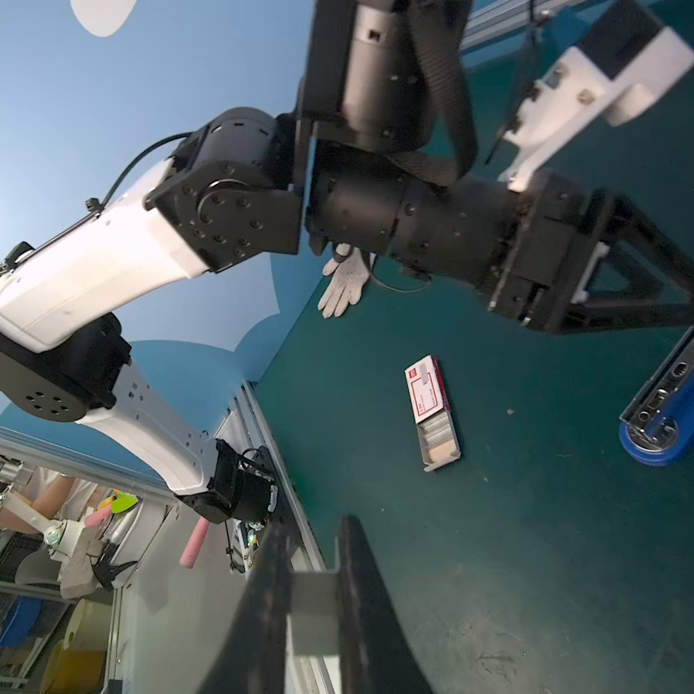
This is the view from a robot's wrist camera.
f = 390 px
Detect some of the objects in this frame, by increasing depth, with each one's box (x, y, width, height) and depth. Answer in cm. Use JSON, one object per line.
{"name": "small staple box", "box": [405, 355, 57, 117], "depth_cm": 40.7}
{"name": "white glove", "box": [318, 243, 52, 75], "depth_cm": 70.7}

